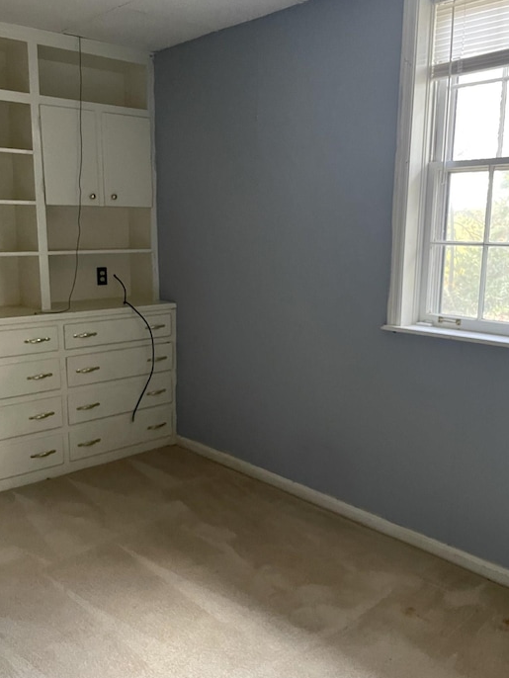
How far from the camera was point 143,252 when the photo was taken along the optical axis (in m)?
4.08

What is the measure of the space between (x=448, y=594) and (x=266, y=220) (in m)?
1.94

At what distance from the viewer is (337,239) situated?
2999mm

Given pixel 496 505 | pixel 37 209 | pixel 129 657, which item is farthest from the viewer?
pixel 37 209

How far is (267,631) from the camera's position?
7.42 feet

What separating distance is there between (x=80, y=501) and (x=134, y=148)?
2.09 meters

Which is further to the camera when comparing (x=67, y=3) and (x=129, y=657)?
(x=67, y=3)

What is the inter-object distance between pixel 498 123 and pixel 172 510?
2.29 m

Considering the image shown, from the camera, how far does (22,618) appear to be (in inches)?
90.7

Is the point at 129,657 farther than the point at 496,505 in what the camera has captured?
No

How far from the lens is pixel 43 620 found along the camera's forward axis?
229 cm

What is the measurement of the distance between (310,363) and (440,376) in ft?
2.37

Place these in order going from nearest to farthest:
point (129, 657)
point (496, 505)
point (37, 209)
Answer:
point (129, 657) < point (496, 505) < point (37, 209)

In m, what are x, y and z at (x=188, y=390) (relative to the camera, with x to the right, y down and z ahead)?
(-0.42, 0.33, 4.01)

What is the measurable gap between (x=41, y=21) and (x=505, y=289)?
2.63 m

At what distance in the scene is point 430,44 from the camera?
265cm

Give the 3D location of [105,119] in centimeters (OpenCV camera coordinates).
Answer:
(-87, -128, 374)

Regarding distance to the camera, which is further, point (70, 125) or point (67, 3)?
point (70, 125)

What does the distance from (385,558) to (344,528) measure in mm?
309

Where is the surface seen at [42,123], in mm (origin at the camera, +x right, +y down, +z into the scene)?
(-1155, -1173, 3482)

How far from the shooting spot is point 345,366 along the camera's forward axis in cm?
306

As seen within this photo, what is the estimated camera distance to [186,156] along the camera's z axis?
376 cm

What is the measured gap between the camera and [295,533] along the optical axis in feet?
9.71
